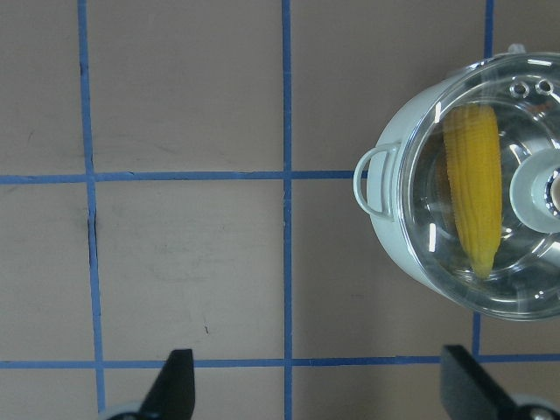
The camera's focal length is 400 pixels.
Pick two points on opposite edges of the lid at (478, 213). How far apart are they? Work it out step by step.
Real size ≈ 22.0 cm
Edge pixels: (478, 66), (478, 310)
Size in the image = 310 - 66 = 244 px
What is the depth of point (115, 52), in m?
0.481
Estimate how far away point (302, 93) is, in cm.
48.6
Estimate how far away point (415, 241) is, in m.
0.365
